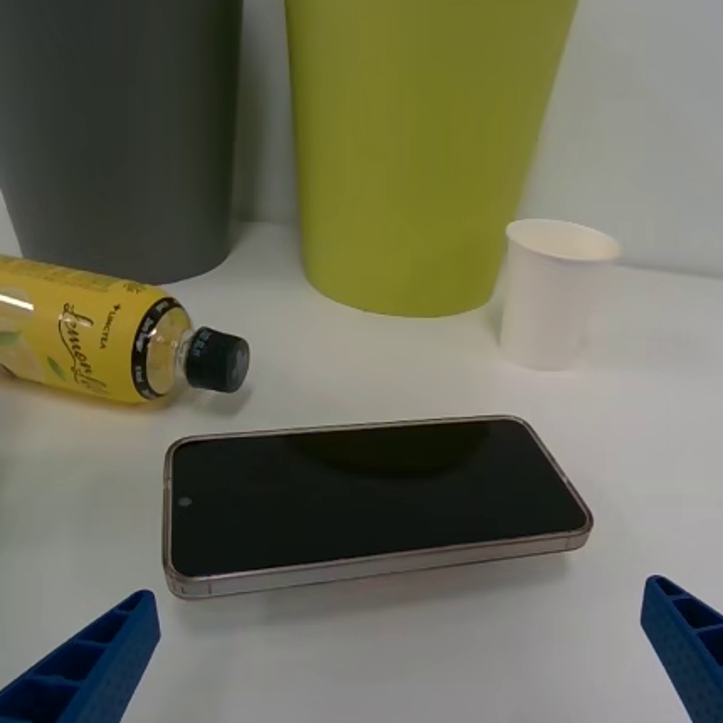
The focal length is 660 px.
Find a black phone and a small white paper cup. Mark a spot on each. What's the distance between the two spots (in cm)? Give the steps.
Black phone: at (375, 498), depth ~ 25.8 cm
Small white paper cup: at (557, 293), depth ~ 39.8 cm
Difference across the image ~ 14.8 cm
Depth difference = 39.8 - 25.8 = 14.0 cm
Distance = sqrt(difference across the image**2 + depth difference**2) = sqrt(14.8**2 + 14.0**2) = 20.4 cm
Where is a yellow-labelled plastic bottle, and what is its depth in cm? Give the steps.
Location: (93, 332)
Opposite edges: (106, 402), (131, 281)
Size in pixels = sqrt((131 - 106)**2 + (402 - 281)**2) = 124 px
Actual size ~ 6.4 cm
Depth = focal length * actual size / size in pixels = 660 * 6.4 / 124 = 34.1 cm
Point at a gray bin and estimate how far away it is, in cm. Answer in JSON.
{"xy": [116, 83], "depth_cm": 39.3}
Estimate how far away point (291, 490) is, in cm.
25.6
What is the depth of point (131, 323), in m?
0.32
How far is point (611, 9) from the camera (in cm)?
51.4
